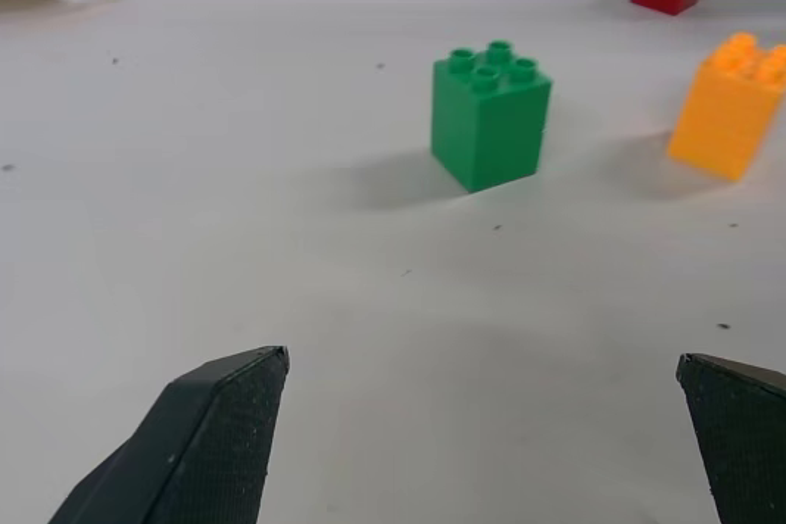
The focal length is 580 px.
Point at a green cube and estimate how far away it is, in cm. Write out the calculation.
Pixel: (487, 117)
Edges: (488, 188), (493, 42)
Span in pixels = √((493 − 488)² + (188 − 42)²) = 146 px
Physical span ≈ 5.2 cm
Depth = focal length × physical span ÷ span in pixels = 580 × 5.2 ÷ 146 = 20.7 cm
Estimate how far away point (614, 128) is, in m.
0.247
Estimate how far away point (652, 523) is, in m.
0.128
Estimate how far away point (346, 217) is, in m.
0.208
